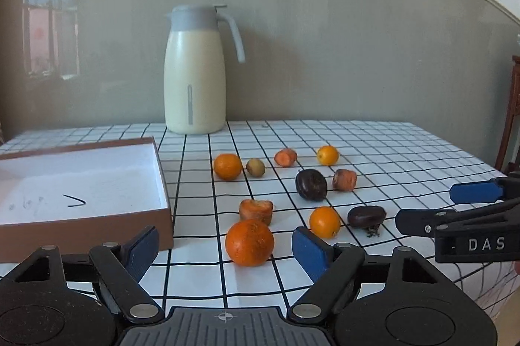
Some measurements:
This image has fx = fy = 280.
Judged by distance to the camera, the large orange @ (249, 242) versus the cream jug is closer.
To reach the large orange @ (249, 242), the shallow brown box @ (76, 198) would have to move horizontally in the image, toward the right.
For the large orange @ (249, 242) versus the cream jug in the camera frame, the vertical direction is down.
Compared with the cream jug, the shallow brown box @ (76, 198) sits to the left in the photo.
